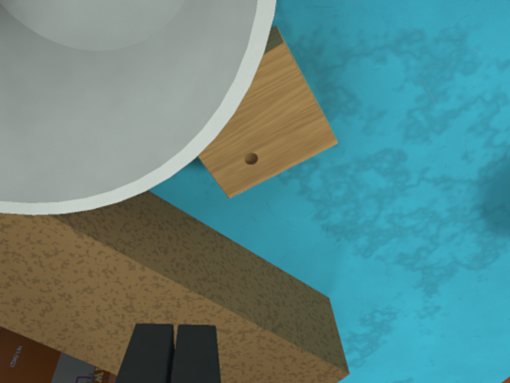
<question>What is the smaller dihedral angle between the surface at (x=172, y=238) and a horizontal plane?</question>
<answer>90°</answer>
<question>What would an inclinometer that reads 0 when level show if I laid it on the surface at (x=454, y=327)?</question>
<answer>0°</answer>
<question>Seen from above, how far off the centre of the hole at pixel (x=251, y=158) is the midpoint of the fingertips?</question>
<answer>34 mm</answer>
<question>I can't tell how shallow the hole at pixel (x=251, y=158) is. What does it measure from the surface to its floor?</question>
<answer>3 mm</answer>
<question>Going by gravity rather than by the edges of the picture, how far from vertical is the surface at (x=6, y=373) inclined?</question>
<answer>0°</answer>
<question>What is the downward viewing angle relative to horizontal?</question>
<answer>56°</answer>
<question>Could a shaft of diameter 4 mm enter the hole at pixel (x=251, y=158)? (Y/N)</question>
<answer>Y</answer>
